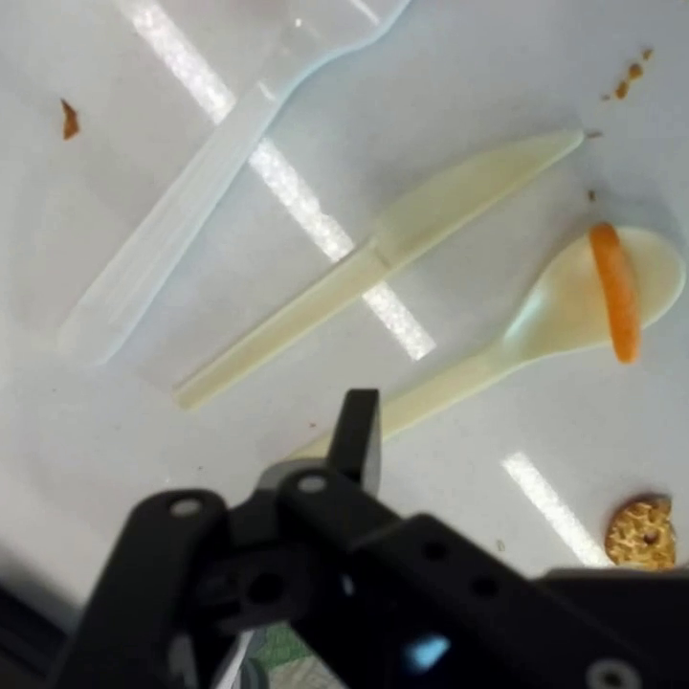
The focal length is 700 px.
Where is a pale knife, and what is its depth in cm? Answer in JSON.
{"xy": [381, 249], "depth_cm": 20.3}
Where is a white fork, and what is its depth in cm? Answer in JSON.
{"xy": [180, 211], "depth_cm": 19.6}
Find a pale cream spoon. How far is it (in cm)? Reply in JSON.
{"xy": [476, 373], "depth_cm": 22.3}
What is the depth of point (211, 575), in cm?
9.7
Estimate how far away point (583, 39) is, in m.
0.180
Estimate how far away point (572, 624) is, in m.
0.075
